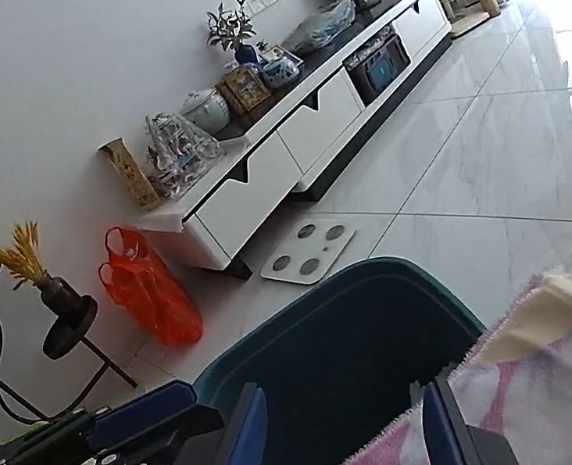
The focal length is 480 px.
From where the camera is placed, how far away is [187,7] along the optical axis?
1.864m

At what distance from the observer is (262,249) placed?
1.827m

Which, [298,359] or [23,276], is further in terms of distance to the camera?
[23,276]

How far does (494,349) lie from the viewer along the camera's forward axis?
0.173 meters

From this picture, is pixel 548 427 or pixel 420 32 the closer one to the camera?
pixel 548 427

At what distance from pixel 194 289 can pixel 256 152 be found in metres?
0.589

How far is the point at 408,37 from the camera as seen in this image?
7.447 feet

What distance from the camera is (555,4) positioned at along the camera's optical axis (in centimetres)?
240.5

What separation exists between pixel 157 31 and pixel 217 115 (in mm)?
448

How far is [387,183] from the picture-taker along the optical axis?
5.748 ft

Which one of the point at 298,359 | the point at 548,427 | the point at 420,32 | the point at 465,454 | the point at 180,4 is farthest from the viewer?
the point at 420,32

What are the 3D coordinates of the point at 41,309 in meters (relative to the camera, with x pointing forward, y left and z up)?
(1.516, 0.866, -0.249)

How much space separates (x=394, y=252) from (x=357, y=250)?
0.138 m

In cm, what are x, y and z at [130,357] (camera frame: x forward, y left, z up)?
(174.1, 60.6, -46.6)

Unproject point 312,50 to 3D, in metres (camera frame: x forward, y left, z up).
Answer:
(2.132, -0.105, 0.851)

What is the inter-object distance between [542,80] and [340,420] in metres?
1.955

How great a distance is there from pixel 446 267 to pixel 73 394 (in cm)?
137.1

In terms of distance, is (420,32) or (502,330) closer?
(502,330)

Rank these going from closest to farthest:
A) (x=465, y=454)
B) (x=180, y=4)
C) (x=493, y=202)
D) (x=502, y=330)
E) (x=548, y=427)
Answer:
(x=465, y=454), (x=548, y=427), (x=502, y=330), (x=493, y=202), (x=180, y=4)

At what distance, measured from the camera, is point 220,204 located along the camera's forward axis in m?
1.637

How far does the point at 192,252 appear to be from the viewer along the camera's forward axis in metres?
1.656

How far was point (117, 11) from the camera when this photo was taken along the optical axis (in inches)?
65.80

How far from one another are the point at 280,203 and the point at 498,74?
3.908ft
